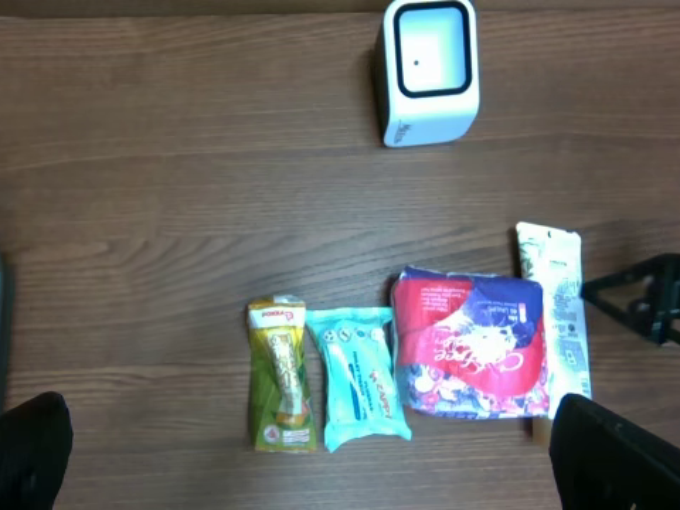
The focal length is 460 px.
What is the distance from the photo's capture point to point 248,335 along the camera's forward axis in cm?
44.1

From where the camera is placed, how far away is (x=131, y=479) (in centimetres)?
40.5

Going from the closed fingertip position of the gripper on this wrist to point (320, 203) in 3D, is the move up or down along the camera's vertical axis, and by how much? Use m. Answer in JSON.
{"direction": "up", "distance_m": 0.087}

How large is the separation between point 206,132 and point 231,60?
3.47 inches

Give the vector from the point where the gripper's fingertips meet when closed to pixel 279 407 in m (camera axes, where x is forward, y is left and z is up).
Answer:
(0.304, 0.044, -0.099)

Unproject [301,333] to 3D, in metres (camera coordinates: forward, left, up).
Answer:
(0.434, 0.038, -0.074)

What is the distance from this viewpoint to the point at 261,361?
416 millimetres

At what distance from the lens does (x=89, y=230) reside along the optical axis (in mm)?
440

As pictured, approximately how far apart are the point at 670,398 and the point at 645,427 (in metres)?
0.040

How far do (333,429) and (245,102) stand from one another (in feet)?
1.118

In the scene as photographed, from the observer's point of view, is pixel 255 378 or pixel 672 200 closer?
pixel 255 378

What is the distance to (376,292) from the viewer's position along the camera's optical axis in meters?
0.465

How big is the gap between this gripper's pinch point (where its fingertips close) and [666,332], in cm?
35.6

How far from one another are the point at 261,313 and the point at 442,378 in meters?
0.166

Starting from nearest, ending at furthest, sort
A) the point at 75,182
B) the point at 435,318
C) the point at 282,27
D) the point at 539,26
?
the point at 435,318 < the point at 75,182 < the point at 282,27 < the point at 539,26

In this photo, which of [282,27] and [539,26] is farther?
[539,26]

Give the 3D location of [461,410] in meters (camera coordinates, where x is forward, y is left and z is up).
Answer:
(0.402, -0.103, -0.133)

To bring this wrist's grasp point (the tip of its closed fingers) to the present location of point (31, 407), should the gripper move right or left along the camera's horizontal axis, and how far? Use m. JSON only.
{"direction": "left", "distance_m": 0.049}

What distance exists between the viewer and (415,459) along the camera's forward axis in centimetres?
44.1

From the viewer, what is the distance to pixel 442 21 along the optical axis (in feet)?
1.425

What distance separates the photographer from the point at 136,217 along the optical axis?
0.448m

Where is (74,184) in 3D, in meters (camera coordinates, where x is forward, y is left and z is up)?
(0.446, 0.270, 0.072)

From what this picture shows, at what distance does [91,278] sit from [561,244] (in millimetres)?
472

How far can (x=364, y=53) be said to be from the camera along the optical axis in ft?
1.680

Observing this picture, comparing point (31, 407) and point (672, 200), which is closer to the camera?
point (31, 407)

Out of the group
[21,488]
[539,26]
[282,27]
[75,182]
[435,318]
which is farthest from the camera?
[539,26]

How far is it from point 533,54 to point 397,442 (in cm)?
44.8
